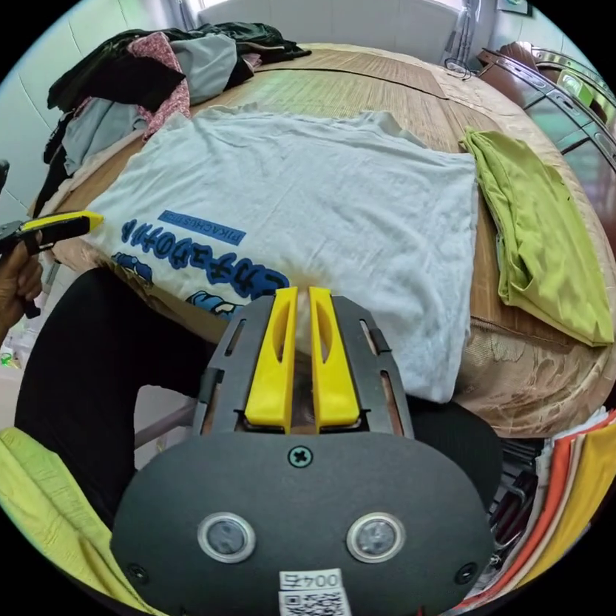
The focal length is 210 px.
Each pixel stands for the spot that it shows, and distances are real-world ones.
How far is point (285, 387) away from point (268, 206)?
0.20 m

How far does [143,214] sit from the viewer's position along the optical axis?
22.1 cm

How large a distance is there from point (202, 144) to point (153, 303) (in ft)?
0.95

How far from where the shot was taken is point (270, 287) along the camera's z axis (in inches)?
7.35

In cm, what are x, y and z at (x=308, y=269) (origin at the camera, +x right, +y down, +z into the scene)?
(0.1, -3.5, 18.7)

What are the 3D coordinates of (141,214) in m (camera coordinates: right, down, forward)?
(-0.243, -0.135, 0.221)

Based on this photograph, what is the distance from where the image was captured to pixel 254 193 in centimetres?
22.0

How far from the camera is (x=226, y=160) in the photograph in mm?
246

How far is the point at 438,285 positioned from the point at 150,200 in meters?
0.39

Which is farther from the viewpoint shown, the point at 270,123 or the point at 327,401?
the point at 270,123

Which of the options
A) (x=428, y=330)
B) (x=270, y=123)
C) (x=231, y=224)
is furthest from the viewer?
(x=270, y=123)

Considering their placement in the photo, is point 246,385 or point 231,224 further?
point 231,224

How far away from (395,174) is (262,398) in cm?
29.3

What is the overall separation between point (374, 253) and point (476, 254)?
0.14 m

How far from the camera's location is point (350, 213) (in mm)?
206

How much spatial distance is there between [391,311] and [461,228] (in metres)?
0.14

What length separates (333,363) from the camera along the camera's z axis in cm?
7.7

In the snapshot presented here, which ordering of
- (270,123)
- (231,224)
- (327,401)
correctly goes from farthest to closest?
(270,123), (231,224), (327,401)

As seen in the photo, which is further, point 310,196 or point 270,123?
point 270,123

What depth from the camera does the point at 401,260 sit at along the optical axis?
7.34 inches

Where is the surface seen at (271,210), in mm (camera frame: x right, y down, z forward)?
(-40, -107, 210)

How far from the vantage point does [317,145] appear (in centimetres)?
24.8

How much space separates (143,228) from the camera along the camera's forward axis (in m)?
0.21
